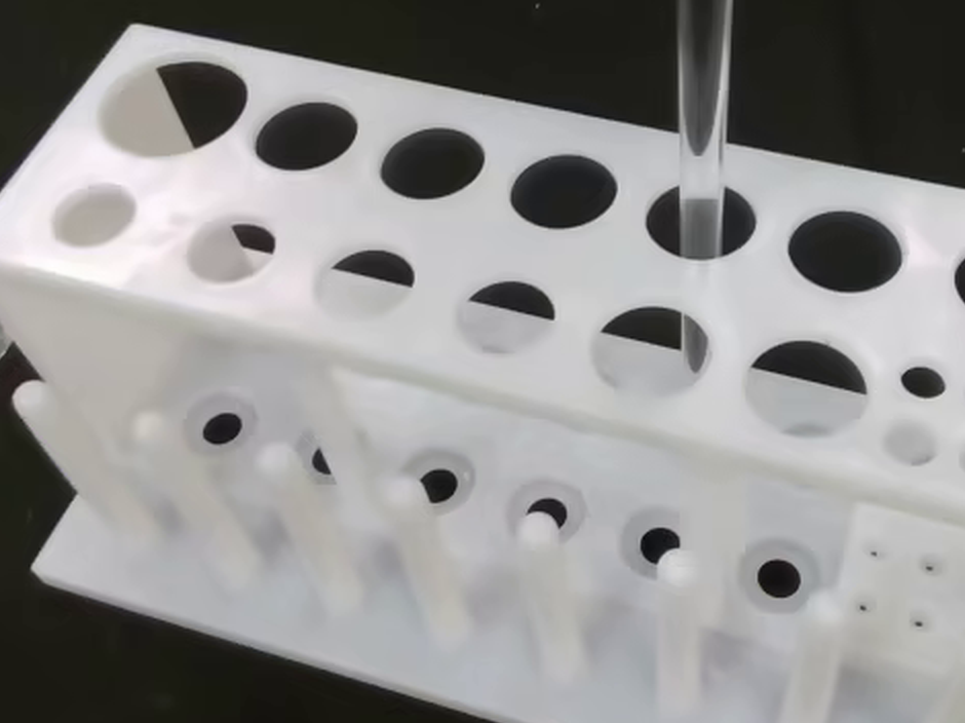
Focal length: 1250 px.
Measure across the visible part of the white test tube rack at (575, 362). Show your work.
Real size ≈ 13.1 cm
Edge pixels: (495, 716), (612, 124)
Size in the image = √((612 - 495)² + (716 - 124)²) = 603 px
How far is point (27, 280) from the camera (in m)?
0.246
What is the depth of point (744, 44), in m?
0.399
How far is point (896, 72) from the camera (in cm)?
38.9
